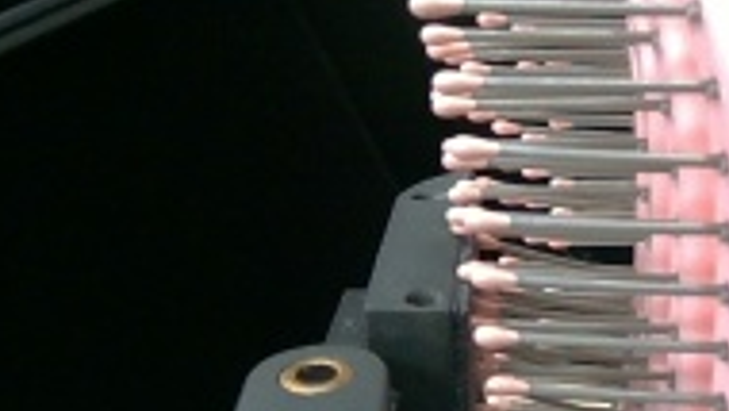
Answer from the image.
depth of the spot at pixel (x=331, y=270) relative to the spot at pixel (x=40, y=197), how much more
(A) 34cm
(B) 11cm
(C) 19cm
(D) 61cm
(C) 19cm
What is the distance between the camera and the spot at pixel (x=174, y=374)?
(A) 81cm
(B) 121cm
(B) 121cm
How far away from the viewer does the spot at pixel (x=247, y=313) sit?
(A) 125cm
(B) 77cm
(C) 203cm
(A) 125cm
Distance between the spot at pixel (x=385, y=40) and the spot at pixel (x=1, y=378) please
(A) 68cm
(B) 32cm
(A) 68cm
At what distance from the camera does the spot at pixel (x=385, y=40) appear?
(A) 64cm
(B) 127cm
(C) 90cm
(B) 127cm
